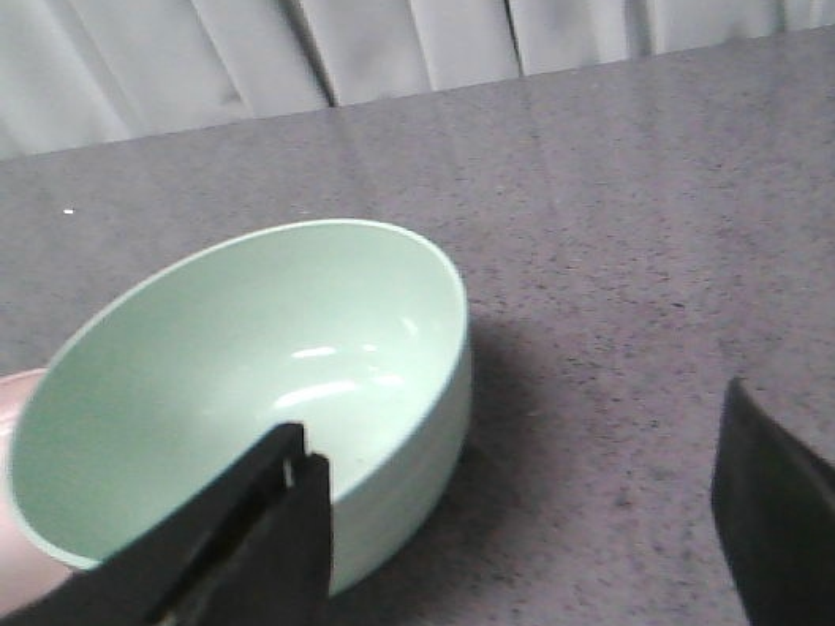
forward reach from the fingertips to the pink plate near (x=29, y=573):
208 mm
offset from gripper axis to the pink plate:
237 mm to the left; 210 mm down
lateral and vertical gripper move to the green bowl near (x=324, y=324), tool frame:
102 mm to the left; 113 mm down
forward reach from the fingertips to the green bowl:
288 mm
